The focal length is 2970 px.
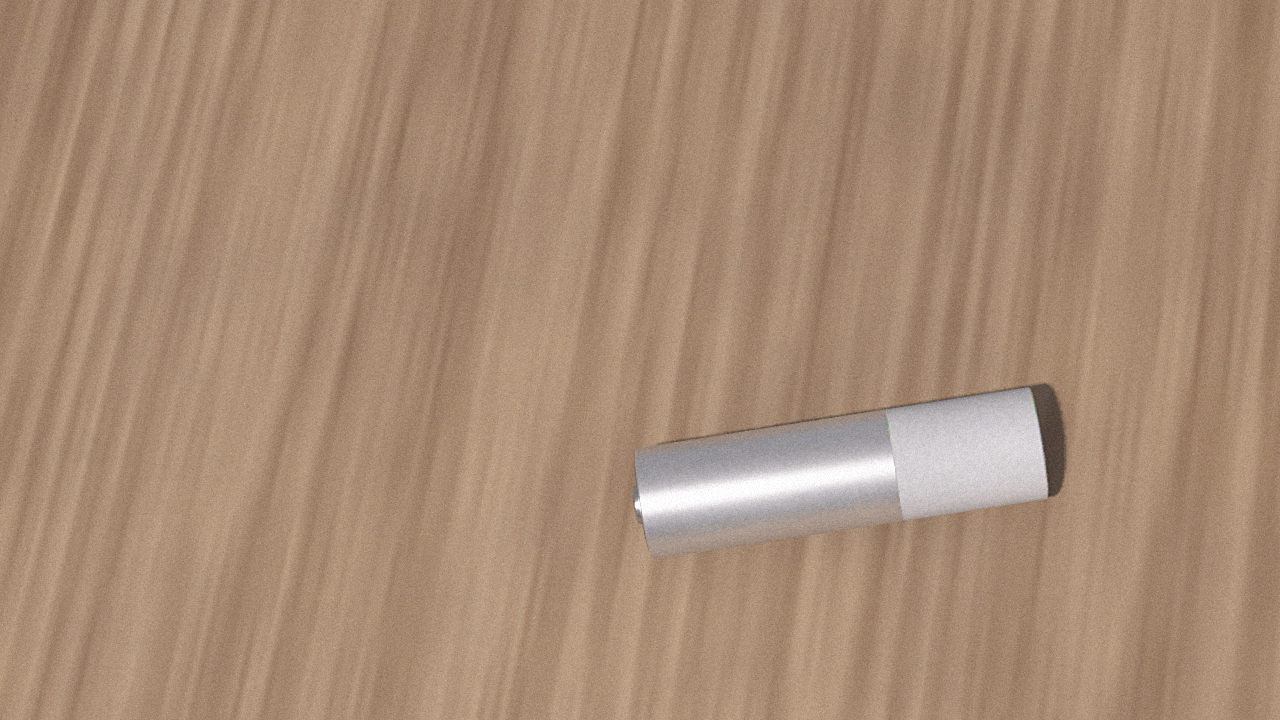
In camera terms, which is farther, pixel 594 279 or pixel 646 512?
pixel 594 279

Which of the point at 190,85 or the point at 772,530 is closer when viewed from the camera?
the point at 772,530

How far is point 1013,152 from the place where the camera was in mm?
507

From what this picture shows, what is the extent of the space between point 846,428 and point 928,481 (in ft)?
0.052

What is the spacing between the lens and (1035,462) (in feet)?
1.542

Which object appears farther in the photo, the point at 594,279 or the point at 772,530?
the point at 594,279

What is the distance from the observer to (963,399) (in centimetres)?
47.7

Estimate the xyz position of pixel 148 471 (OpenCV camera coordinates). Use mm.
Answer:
(-84, 19, 506)

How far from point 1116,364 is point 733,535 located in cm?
7.1

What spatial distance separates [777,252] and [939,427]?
5.1cm

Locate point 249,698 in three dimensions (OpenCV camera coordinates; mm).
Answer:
(-64, 56, 490)

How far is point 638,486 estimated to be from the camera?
475 mm

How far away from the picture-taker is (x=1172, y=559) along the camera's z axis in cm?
47.8

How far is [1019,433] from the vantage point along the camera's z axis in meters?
0.470

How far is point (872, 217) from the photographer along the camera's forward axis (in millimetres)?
506

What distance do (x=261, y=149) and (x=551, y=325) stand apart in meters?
0.064

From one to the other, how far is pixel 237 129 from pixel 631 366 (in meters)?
0.086

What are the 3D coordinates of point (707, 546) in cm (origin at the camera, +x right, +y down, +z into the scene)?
(1.1, 3.0, 47.9)

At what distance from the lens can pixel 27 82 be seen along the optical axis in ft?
1.759

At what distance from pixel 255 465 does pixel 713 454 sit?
8.2 centimetres

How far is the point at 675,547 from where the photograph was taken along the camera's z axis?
1.568ft
